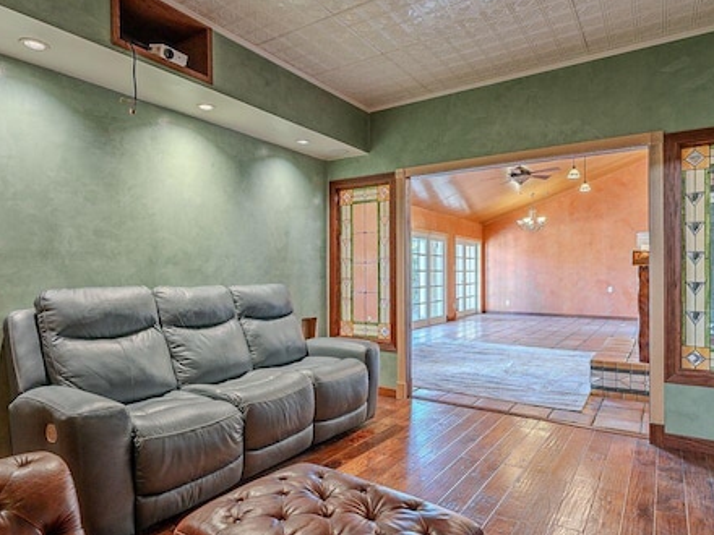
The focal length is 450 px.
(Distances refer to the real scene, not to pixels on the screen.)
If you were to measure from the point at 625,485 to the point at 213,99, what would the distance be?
135 inches

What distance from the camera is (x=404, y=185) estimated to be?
4.26 meters

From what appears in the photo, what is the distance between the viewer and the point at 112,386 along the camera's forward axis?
91.3 inches

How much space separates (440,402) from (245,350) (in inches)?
75.9

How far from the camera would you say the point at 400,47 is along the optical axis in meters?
3.25

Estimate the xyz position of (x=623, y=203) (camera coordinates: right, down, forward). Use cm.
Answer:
(643, -155, 1115)

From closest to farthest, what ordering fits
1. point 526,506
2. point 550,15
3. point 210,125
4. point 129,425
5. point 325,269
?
point 129,425
point 526,506
point 550,15
point 210,125
point 325,269

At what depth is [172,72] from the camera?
2.62 m

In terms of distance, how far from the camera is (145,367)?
2483mm

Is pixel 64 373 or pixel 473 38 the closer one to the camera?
pixel 64 373

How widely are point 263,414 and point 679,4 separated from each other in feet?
11.1

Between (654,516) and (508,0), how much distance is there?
286cm

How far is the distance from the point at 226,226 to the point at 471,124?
223 centimetres

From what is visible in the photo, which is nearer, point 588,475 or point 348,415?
point 588,475

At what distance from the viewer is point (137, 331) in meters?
2.62

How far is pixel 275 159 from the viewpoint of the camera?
4.07 metres

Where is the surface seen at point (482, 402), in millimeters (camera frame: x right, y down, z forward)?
(1121, 1218, 4105)

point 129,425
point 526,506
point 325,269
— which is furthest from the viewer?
point 325,269

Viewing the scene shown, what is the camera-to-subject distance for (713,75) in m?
2.99

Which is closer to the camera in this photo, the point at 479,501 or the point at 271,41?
the point at 479,501

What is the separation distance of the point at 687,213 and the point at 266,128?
121 inches

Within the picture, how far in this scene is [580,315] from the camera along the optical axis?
1172 cm

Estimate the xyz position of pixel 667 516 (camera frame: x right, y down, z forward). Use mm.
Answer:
(1493, 1201, 2227)
